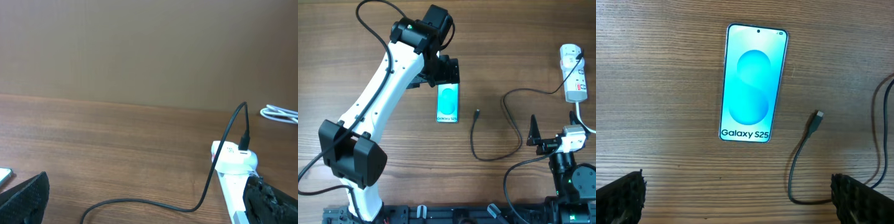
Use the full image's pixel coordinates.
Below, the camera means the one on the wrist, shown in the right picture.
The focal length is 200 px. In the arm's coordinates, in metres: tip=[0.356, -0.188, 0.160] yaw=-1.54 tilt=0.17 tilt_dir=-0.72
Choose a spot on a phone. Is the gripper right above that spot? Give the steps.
Phone: pixel (753, 84)
Spot straight below the gripper: (726, 96)
Error right in the image ≈ 0.033 m
Error up in the image ≈ 0.015 m
Image right, in the arm's axes = (cos(yaw), sin(yaw)) = (cos(-1.54), sin(-1.54)) = (0.031, -1.000)
Image up, in the arm's axes = (-sin(yaw), cos(yaw)) = (1.000, 0.031)
Move = error right × image right + error up × image up = 0.033 × (0.031, -1.000) + 0.015 × (1.000, 0.031) = (0.016, -0.033) m
Target = tip + move = (0.356, -0.188) + (0.016, -0.033) = (0.372, -0.221) m
Length of the move = √(0.016² + (-0.033)²) = 0.037 m
Lined up (within 0.02 m)? 0.037 ≥ 0.02, so no
